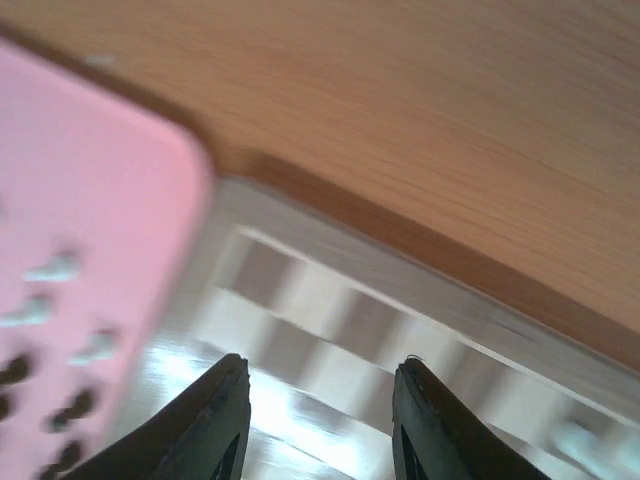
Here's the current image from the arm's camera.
Prompt: What distance is pixel (567, 403) from the camera at?
Response: 7.4 in

Prompt: How far is pixel (554, 30) from me, looking through this camera?
Response: 7.6 in

Prompt: Calculate the distance from pixel (567, 403) to pixel (211, 63).
Response: 9.9 in

Prompt: Quick sanity check: pixel (564, 292) more than 17 in out from the camera? (yes/no)
Response: no

